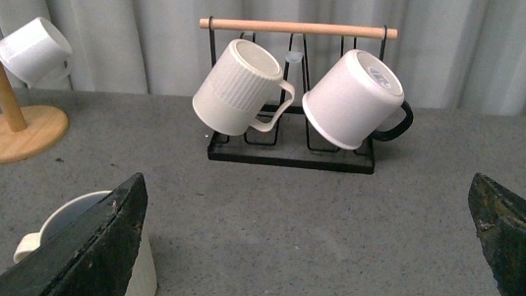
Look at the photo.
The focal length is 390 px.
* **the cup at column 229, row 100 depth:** 18.2 in
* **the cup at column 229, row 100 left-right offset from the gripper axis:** 2.1 in left
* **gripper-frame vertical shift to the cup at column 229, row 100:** 6.6 in down
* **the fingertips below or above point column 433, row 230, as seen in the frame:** above
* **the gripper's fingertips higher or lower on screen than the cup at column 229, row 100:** lower
